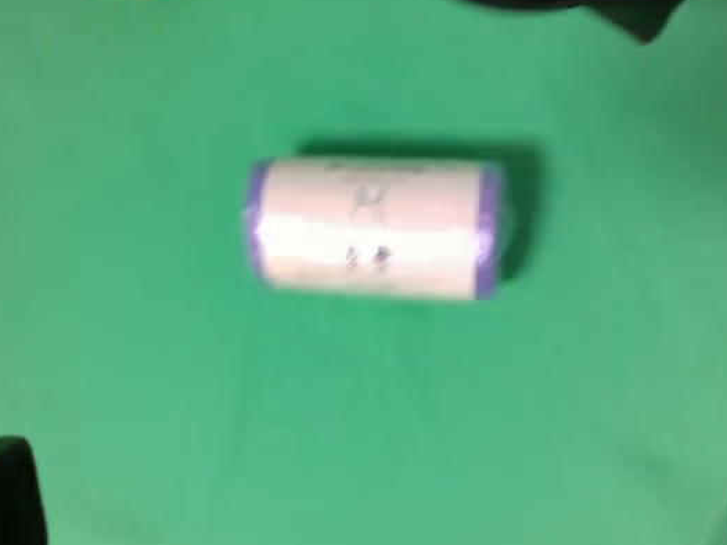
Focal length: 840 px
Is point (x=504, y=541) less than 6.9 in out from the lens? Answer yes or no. No.
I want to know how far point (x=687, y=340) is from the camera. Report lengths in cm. 40.1 cm.
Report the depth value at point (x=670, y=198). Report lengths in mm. 404 mm.
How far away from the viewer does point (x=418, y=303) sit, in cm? 42.3 cm.
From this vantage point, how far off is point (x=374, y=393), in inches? 16.8 in.
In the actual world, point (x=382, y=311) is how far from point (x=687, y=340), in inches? 5.7 in.
